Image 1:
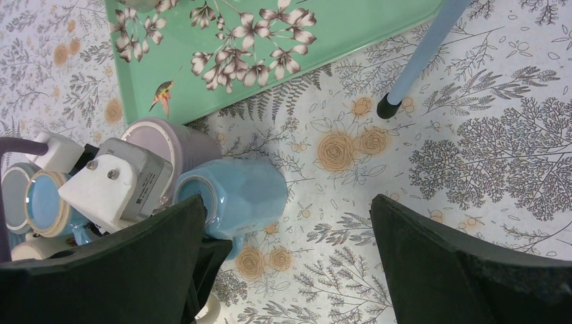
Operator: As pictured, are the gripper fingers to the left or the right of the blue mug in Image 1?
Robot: right
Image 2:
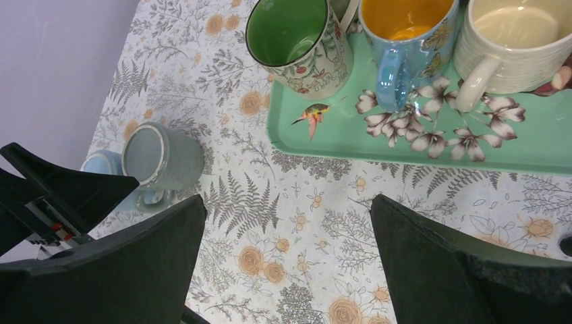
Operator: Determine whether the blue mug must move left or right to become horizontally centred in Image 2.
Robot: left
